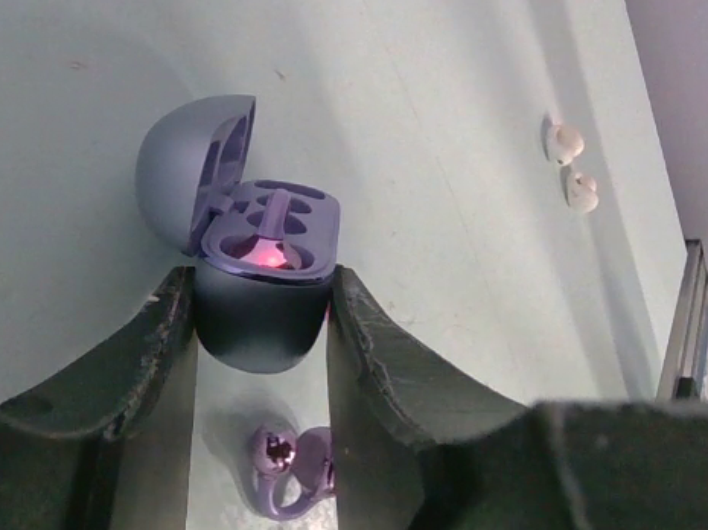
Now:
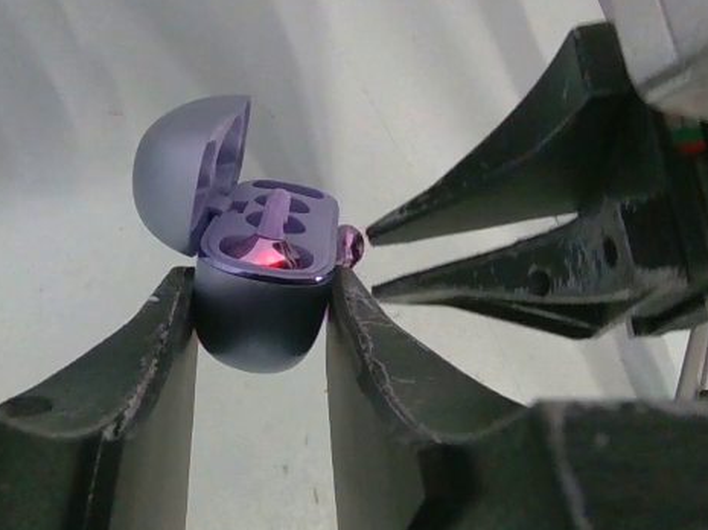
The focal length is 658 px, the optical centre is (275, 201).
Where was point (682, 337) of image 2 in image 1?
[667, 324]
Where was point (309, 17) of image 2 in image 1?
out of view
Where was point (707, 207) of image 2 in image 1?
out of view
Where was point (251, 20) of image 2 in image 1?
out of view
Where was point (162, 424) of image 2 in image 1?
on the gripper
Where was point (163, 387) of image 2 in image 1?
on the gripper
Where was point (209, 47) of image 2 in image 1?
out of view
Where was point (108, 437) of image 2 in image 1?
on the gripper
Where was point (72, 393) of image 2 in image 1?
on the gripper
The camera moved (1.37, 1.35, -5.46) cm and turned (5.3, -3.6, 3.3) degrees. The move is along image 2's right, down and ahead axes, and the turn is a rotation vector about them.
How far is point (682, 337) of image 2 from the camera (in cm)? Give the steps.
Same point in image 1: (667, 324)
Lens distortion: small
Corrected for the turn = (667, 324) rotated by (-5.3, 3.6, -3.3) degrees = (743, 369)
Shift in x = 743 - 682 = 61 px
Pixels from centre = 743 - 275 = 468 px
Depth = (focal length * move right - pixels from centre * move ahead) / shift = (658 * 1.37 - 468 * (-5.46)) / 61 = (901.46 - (-2555.28)) / 61 = 3456.74 / 61 = 56.7 cm
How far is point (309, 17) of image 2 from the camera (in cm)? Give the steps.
Same point in image 1: out of view, so can't triangulate
Depth ≈ 29.3 cm
